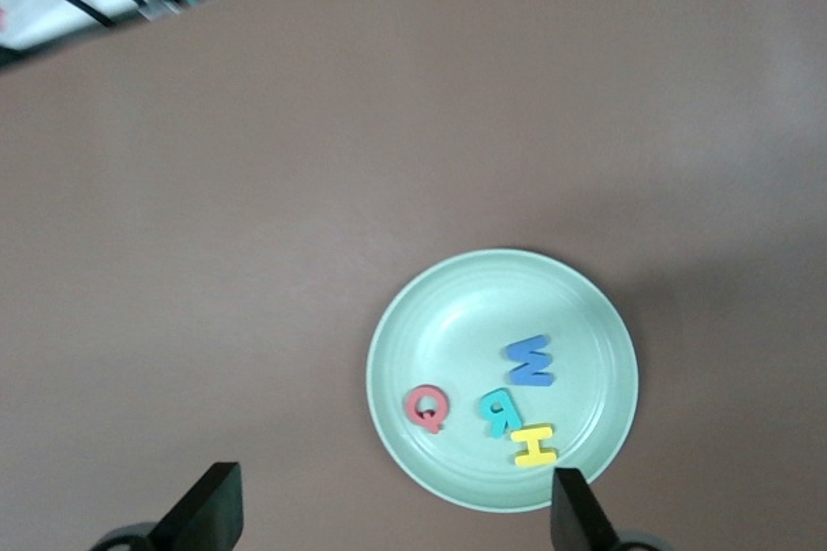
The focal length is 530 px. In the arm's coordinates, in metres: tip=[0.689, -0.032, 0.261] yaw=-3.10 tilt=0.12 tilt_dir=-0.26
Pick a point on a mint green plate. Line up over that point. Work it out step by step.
Mint green plate: pixel (444, 335)
Spot straight below the gripper: (456, 356)
Offset right in the image ≈ -0.010 m
Offset up in the image ≈ 0.017 m
Image right, in the arm's axes = (cos(yaw), sin(yaw)) = (cos(-3.10), sin(-3.10)) = (-0.999, -0.042)
Image up, in the arm's axes = (-sin(yaw), cos(yaw)) = (0.042, -0.999)
Move = offset right × image right + offset up × image up = -0.010 × (-0.999, -0.042) + 0.017 × (0.042, -0.999) = (0.011, -0.017) m
Goal = tip + move = (0.689, -0.032) + (0.011, -0.017) = (0.700, -0.049) m
Length of the move = √(0.011² + (-0.017)²) = 0.02025 m
Already lined up (within 0.02 m)? 0.02025 ≥ 0.02, so no
